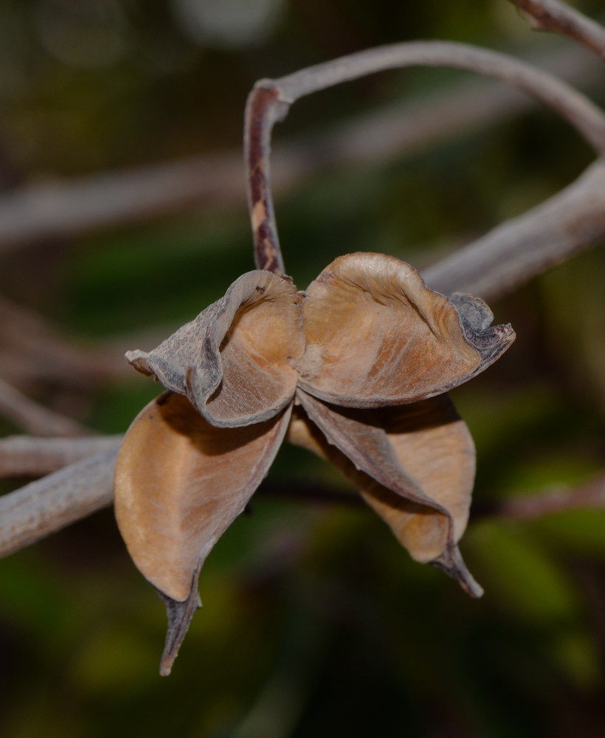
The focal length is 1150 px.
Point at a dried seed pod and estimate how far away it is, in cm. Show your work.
Pixel: (185, 496)
Edges: (163, 671), (205, 421)
Apparent size = √((205 - 163)² + (671 - 421)²) = 254 px
True size ≈ 2.2 cm
Distance from the camera = focal length × true size / apparent size = 1150 × 2.2 / 254 = 10.0 cm
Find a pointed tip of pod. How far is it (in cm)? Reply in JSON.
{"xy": [177, 626], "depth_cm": 9.7}
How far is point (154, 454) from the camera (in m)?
0.100
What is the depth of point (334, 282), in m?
0.097
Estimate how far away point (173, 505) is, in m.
0.100
